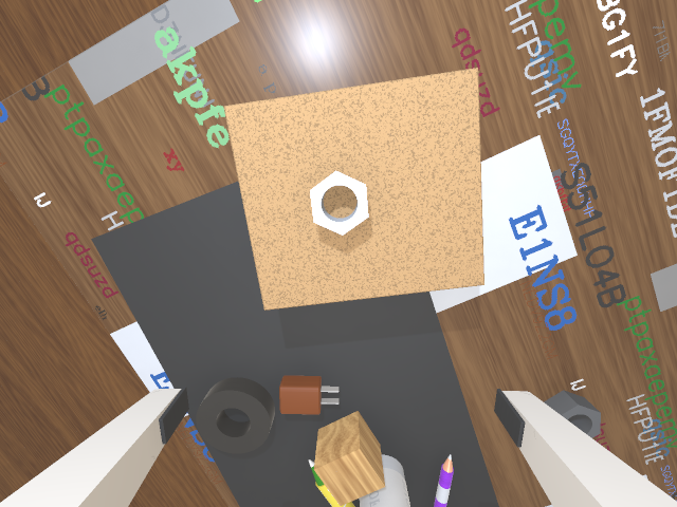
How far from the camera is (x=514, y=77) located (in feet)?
0.790

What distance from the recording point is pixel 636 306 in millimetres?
281

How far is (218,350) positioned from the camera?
30.0 cm

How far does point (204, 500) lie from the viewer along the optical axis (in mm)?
1387

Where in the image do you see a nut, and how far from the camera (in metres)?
[339, 224], 0.186 metres

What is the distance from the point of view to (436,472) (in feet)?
1.071

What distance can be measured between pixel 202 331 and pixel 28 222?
1.274 m

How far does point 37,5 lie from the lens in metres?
0.958

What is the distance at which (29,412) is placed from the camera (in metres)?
1.303

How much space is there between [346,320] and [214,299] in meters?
0.121

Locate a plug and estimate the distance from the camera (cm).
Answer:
[304, 395], 28.5 cm

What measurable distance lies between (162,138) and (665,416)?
0.520m

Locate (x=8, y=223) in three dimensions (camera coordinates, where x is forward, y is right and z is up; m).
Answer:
(1.118, -1.152, 0.105)

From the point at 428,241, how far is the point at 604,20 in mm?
211

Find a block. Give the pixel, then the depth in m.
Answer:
(349, 458), 0.270 m

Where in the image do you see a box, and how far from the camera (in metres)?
(401, 173), 0.195 metres

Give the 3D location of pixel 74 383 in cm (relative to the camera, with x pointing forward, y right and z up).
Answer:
(126.6, -104.4, -51.7)

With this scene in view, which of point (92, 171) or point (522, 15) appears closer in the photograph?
point (522, 15)

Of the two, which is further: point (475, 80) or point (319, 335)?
point (319, 335)

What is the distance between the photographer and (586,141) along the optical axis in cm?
25.0

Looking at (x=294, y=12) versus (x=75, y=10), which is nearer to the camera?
(x=294, y=12)
